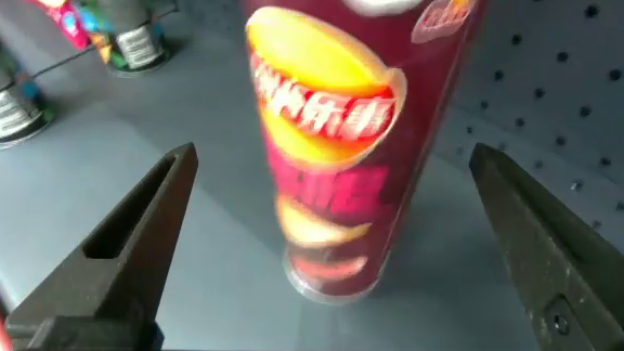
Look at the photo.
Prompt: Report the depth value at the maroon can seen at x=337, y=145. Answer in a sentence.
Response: The maroon can seen at x=337, y=145 has a depth from the camera of 100 mm.

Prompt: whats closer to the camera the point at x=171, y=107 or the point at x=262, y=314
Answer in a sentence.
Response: Comparing the point at x=171, y=107 and the point at x=262, y=314, the smaller distance from the camera belongs to the point at x=262, y=314.

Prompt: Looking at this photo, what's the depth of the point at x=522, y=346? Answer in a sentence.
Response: Judging by eye, the point at x=522, y=346 is 210 mm from the camera.

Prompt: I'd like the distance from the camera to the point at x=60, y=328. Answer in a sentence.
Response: From the viewpoint of this photo, the point at x=60, y=328 is 62 mm away.

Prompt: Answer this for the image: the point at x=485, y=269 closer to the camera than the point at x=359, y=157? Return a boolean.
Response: false

